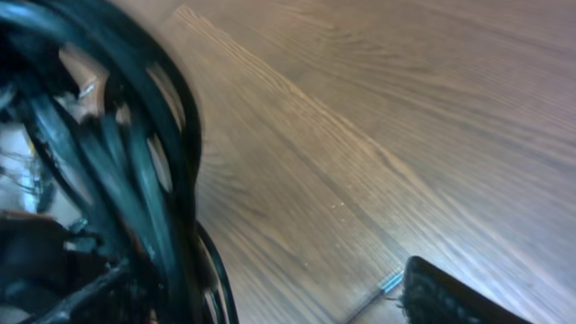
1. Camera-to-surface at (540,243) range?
Looks like 10.4 inches.
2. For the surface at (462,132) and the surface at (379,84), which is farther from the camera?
The surface at (379,84) lies farther out.
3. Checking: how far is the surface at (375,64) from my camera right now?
Around 16.7 inches.
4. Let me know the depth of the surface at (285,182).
15.7 inches, roughly.
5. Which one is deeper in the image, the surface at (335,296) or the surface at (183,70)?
The surface at (183,70), by depth.
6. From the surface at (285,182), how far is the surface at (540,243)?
Close to 10.5 inches.
